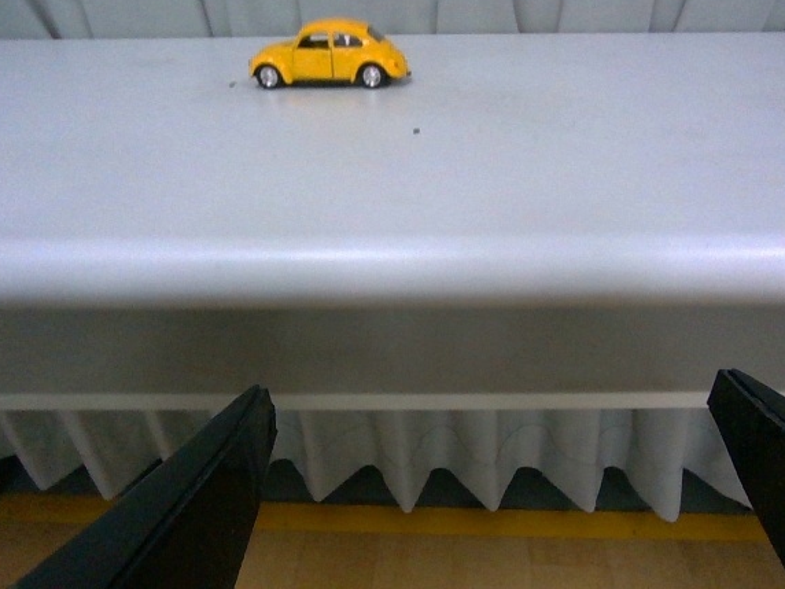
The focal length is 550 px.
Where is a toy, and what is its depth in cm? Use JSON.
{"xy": [334, 50], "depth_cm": 41.6}
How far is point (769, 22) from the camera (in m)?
0.591
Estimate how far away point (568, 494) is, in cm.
84.8
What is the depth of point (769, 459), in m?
0.083
